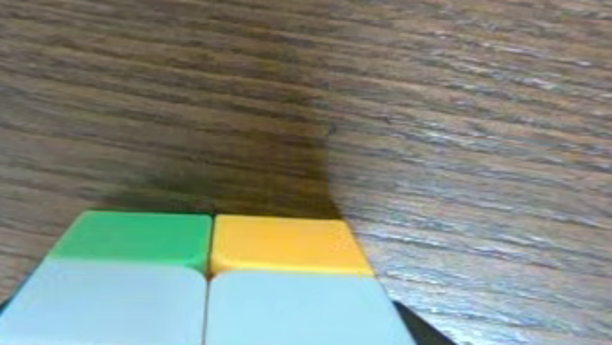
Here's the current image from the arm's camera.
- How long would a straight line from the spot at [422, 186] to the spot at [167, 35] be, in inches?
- 2.1 in.
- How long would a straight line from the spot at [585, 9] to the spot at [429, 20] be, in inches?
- 1.1 in.
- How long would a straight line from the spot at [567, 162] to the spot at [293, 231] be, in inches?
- 2.1 in.
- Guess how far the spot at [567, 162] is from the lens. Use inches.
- 4.6 in.
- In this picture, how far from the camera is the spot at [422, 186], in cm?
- 11.5 cm.
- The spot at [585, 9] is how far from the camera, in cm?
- 11.1 cm.
